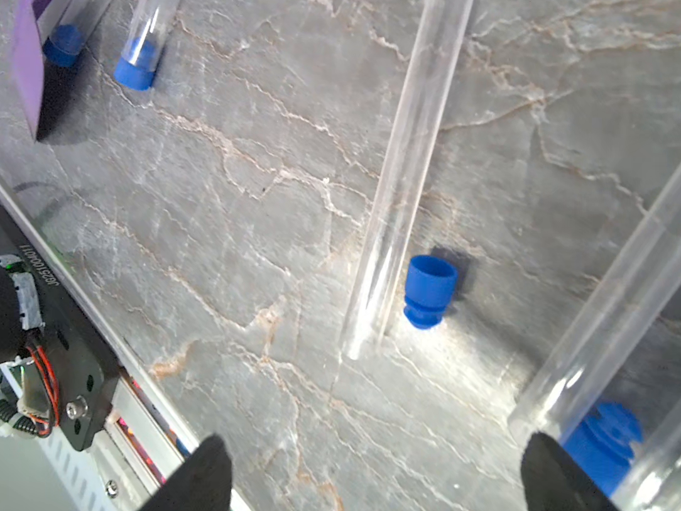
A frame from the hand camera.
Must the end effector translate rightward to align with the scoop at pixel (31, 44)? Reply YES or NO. NO
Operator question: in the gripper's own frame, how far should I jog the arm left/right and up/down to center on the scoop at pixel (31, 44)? 0.178 m to the left, 0.067 m up
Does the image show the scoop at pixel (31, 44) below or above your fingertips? above
